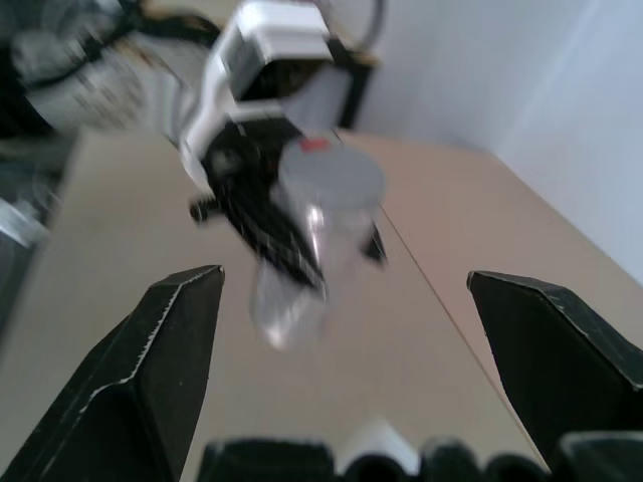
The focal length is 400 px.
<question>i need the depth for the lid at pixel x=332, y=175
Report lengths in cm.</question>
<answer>Roughly 17.4 centimeters.</answer>
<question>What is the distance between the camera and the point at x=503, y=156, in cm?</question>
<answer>Roughly 81.7 centimeters.</answer>
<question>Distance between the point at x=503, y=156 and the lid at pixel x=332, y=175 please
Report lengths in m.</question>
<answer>Roughly 0.763 meters.</answer>
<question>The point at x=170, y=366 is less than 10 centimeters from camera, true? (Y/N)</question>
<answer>Y.</answer>
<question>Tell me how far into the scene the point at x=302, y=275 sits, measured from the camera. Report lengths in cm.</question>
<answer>Roughly 17.1 centimeters.</answer>
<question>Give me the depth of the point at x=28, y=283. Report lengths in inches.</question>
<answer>Roughly 11.9 inches.</answer>
